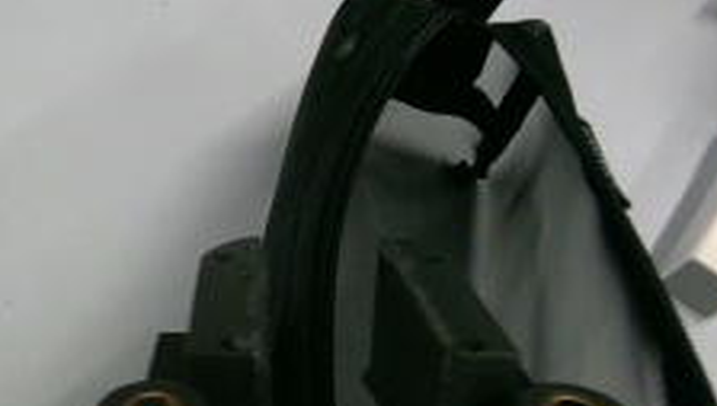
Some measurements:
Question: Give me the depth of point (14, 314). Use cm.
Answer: 16.8 cm

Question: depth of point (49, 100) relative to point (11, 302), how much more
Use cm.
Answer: 4.3 cm

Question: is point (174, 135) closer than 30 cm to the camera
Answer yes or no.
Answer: Yes

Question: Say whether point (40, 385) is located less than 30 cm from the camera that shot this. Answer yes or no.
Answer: Yes

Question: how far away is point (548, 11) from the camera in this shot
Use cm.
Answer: 30.8 cm

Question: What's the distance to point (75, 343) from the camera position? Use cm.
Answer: 16.8 cm

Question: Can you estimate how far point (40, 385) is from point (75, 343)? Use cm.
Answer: 1.4 cm

